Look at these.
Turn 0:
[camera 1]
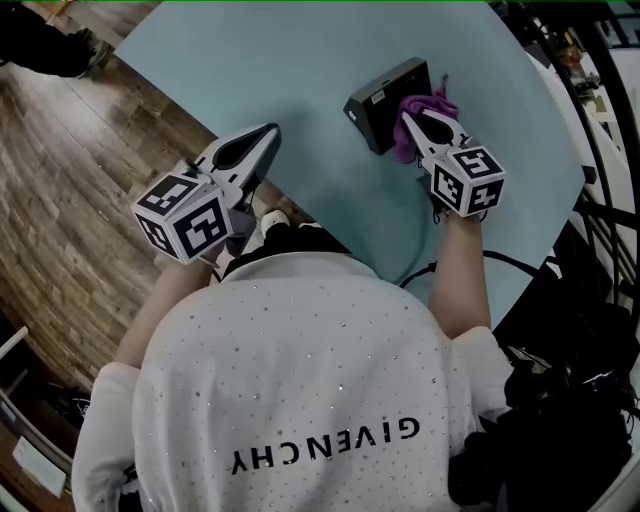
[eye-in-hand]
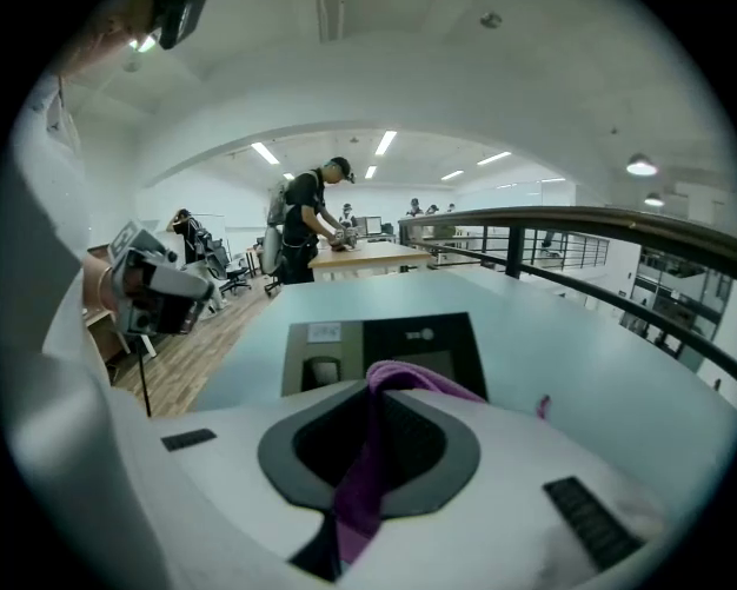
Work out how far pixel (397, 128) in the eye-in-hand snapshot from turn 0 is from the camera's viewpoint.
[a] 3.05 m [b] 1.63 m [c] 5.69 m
[b]
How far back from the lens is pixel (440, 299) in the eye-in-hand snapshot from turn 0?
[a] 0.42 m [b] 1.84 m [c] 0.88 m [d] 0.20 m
[a]
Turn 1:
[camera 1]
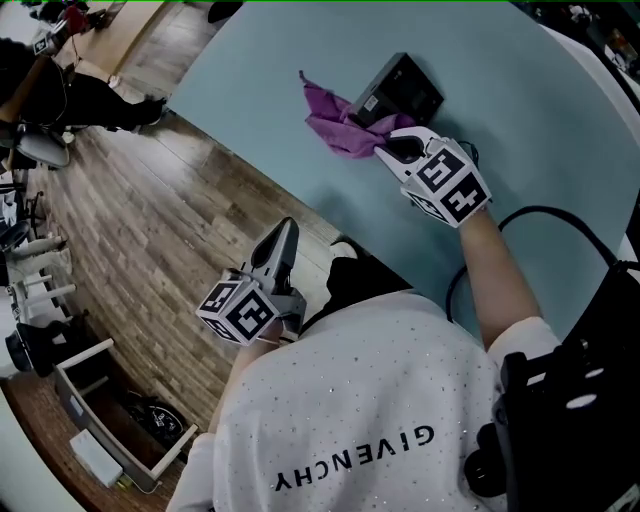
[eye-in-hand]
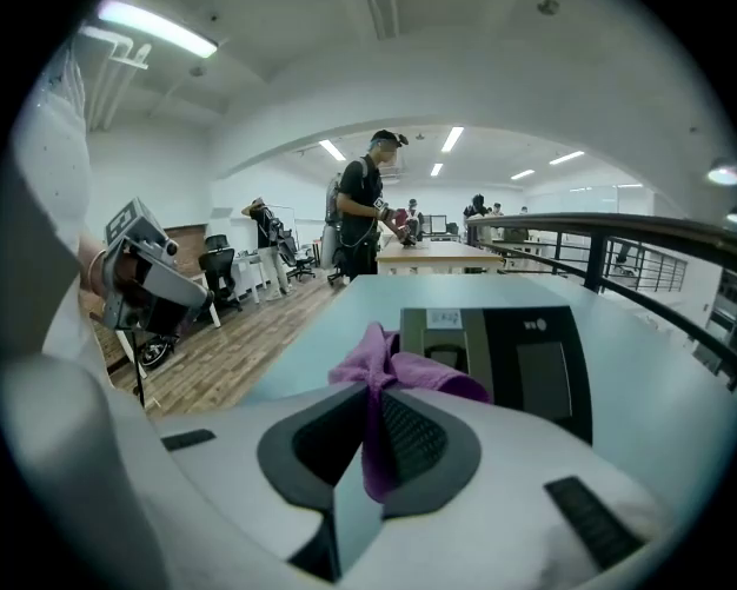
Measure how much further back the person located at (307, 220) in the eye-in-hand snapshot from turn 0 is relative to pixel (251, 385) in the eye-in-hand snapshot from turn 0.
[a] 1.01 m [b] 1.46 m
[a]
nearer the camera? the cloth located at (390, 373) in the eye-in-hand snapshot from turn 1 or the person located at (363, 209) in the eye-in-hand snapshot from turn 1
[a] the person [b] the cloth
[b]
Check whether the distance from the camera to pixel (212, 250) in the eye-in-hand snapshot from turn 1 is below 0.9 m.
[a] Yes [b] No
[b]
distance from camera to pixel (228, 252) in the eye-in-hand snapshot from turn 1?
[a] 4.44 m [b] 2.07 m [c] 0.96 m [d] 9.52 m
[b]
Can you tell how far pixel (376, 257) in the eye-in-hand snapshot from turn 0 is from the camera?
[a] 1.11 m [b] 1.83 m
[a]
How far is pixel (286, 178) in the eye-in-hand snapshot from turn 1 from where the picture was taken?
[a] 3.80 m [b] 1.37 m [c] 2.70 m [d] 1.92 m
[a]
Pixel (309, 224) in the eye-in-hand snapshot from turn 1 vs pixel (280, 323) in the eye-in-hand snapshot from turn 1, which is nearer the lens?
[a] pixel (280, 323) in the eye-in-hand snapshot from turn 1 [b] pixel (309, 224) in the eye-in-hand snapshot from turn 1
[a]
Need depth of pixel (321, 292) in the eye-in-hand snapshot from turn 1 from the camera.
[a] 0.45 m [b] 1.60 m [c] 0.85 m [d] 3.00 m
[d]
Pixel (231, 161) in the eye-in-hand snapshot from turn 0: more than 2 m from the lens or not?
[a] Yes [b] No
[a]
